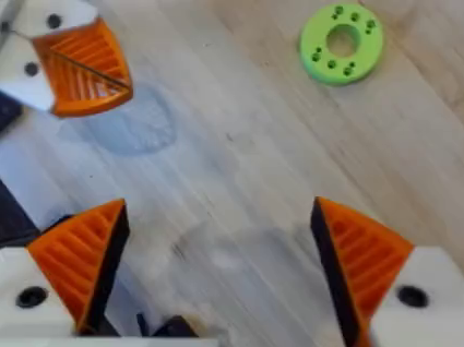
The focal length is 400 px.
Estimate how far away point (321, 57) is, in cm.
43.9
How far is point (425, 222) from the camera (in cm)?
44.7
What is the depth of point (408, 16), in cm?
45.4
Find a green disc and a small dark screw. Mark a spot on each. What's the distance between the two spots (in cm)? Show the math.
Green disc: pixel (336, 70), depth ≈ 43.7 cm
Small dark screw: pixel (31, 67), depth ≈ 29.3 cm
Difference in the image plane ≈ 27.3 cm
Depth difference = 43.7 − 29.3 = 14.4 cm
Total distance = √(difference in the image plane² + depth difference²) = √(27.3² + 14.4²) = 30.9 cm
